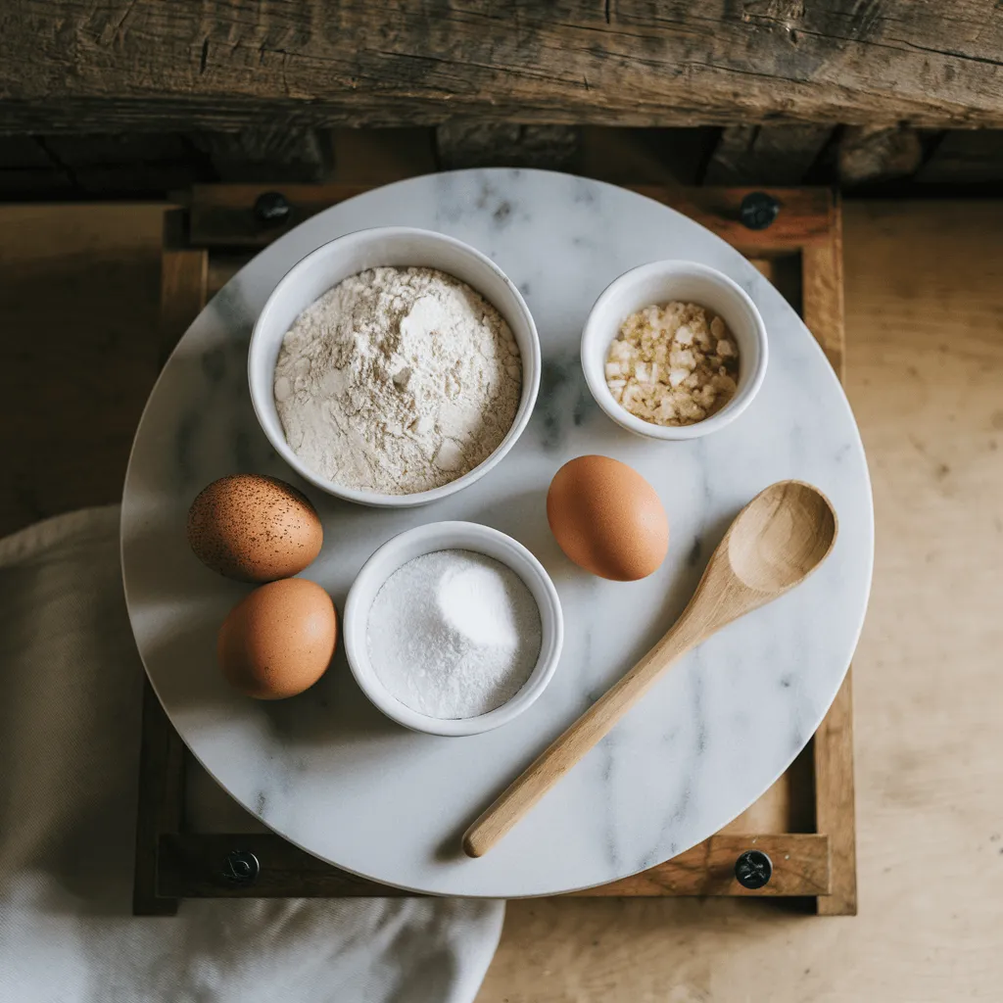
camera proximity the point at (916, 304) vs the wooden spoon at (716, 603) - The wooden spoon at (716, 603)
camera proximity the point at (500, 837) vs the point at (964, 324) - The point at (500, 837)
lens-to-brown egg at (254, 528) distance - 61.4 cm
the white ceramic bowl at (354, 262) → the brown egg at (254, 528) length - 12.9 cm
measured distance the wooden spoon at (716, 603) to the point at (500, 837) - 13.8 cm
Euclidean the point at (916, 304)–the point at (964, 324) - 3.0 cm
the white ceramic bowl at (354, 262) camera depth - 65.4 cm
